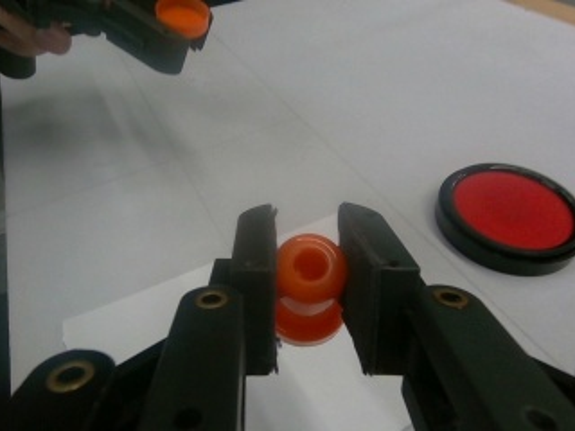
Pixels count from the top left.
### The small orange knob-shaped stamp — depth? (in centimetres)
8.0 centimetres, roughly.

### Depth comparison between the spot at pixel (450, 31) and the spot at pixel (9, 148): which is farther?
The more distant is the spot at pixel (450, 31).

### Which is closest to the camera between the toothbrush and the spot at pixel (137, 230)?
No toothbrush in view, so I can't say.

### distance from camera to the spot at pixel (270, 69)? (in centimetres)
That's 33.5 centimetres.

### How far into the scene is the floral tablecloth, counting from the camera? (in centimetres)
The camera can't see the floral tablecloth from here.

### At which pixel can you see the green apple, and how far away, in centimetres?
I can't see the green apple here.

